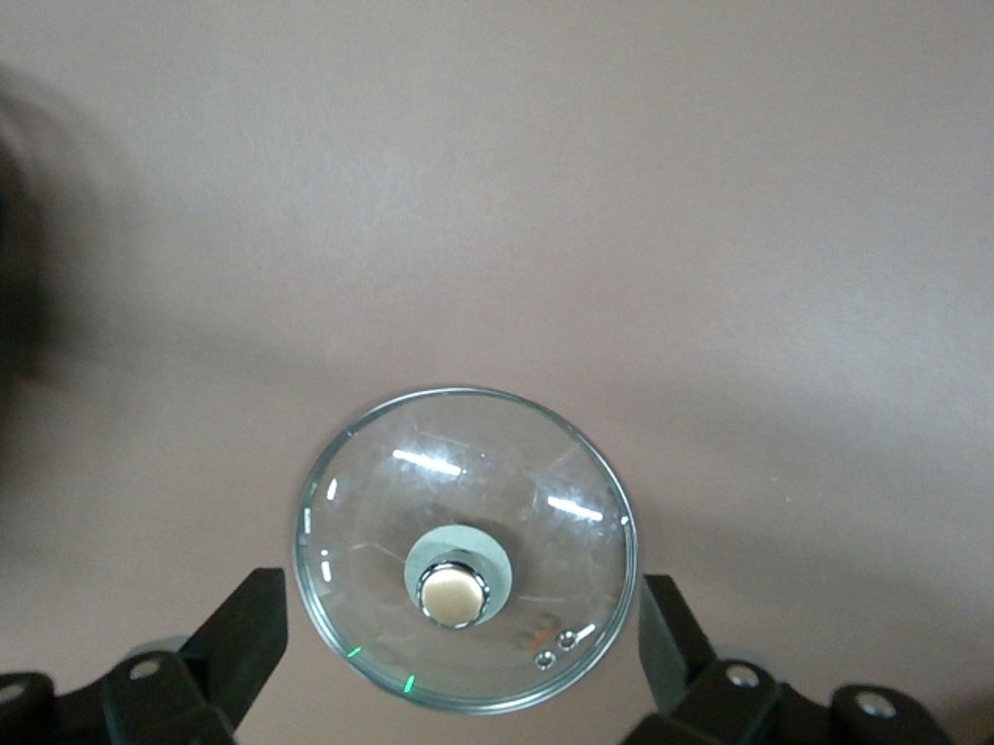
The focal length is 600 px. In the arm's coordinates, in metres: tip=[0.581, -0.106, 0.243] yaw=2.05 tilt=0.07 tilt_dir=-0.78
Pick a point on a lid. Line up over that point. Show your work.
Lid: at (466, 466)
Spot straight below the gripper: (510, 431)
Offset right in the image ≈ -0.030 m
Offset up in the image ≈ -0.024 m
Image right, in the arm's axes = (cos(yaw), sin(yaw)) = (cos(2.05), sin(2.05)) = (-0.461, 0.887)
Image up, in the arm's axes = (-sin(yaw), cos(yaw)) = (-0.887, -0.461)
Move = offset right × image right + offset up × image up = -0.030 × (-0.461, 0.887) + (-0.024) × (-0.887, -0.461) = (0.035, -0.016) m
New position = tip + move = (0.581, -0.106) + (0.035, -0.016) = (0.616, -0.122) m
Length of the move = √(0.035² + (-0.016)²) = 0.038 m
Lined up before moving (within 0.02 m)? 0.038 ≥ 0.02, so no
